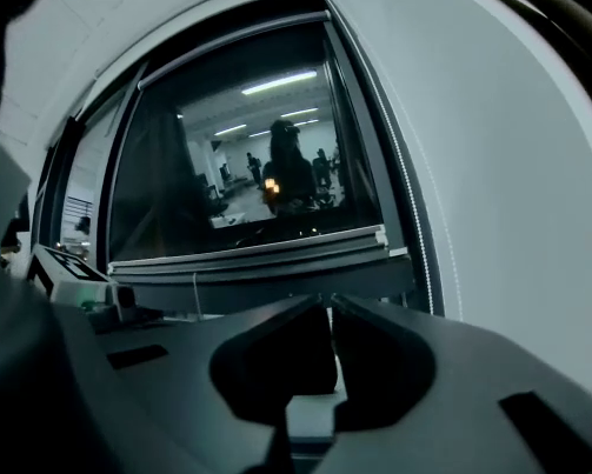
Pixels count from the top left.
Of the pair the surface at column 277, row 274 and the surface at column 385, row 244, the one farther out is the surface at column 277, row 274.
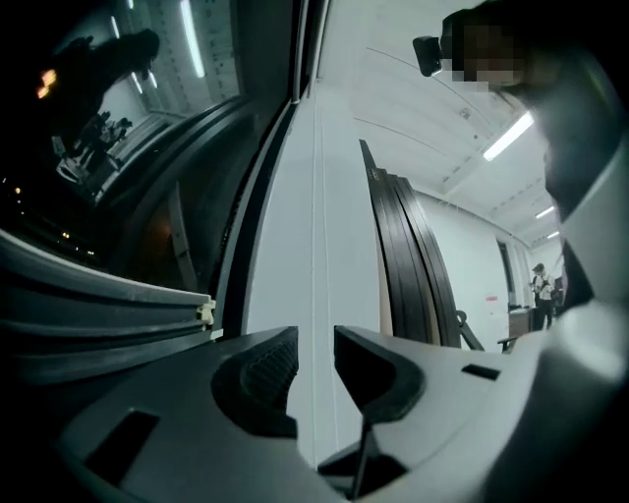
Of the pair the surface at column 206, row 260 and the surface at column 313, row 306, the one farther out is the surface at column 313, row 306.
